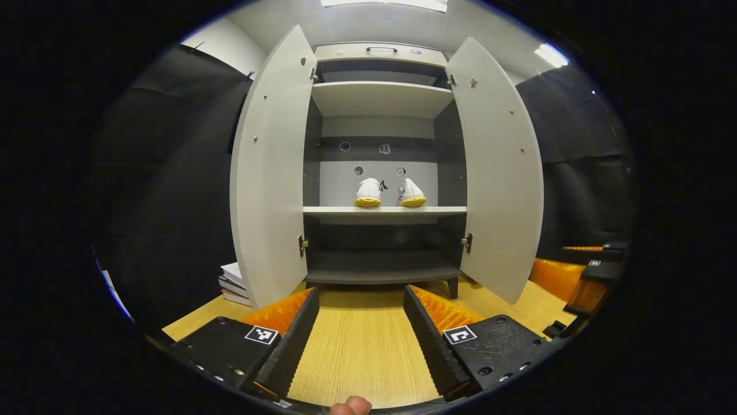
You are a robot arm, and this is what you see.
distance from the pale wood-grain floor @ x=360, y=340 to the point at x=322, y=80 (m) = 0.916
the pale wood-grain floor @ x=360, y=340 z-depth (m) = 0.314
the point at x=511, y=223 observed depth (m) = 0.267
